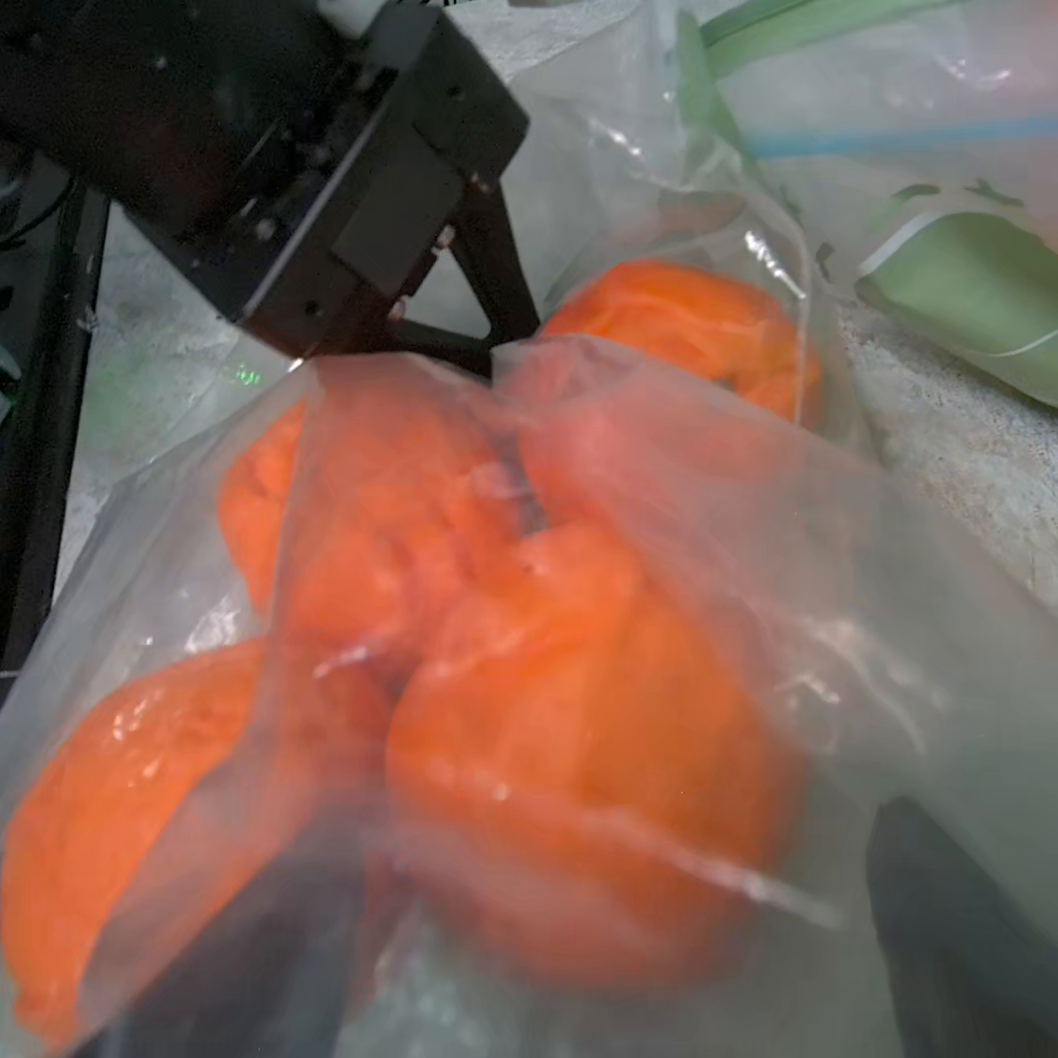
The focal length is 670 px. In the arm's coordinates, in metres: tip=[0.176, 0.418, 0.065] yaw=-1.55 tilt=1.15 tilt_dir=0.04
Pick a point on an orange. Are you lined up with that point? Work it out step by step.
Orange: pixel (55, 836)
Spot straight below the gripper: (618, 903)
Gap right in the picture ≈ -0.089 m
Gap up in the picture ≈ 0.003 m
Picture right, in the arm's axes = (cos(yaw), sin(yaw)) = (cos(-1.55), sin(-1.55)) = (0.021, -1.000)
Picture up, in the arm's axes = (-sin(yaw), cos(yaw)) = (1.000, 0.021)
Move = gap right × picture right + gap up × picture up = -0.089 × (0.021, -1.000) + 0.003 × (1.000, 0.021) = (0.001, 0.089) m
Target = tip + move = (0.176, 0.418) + (0.001, 0.089) = (0.177, 0.507) m
Length of the move = √(0.001² + 0.089²) = 0.089 m
Lined up (within 0.02 m)? 0.089 ≥ 0.02, so no
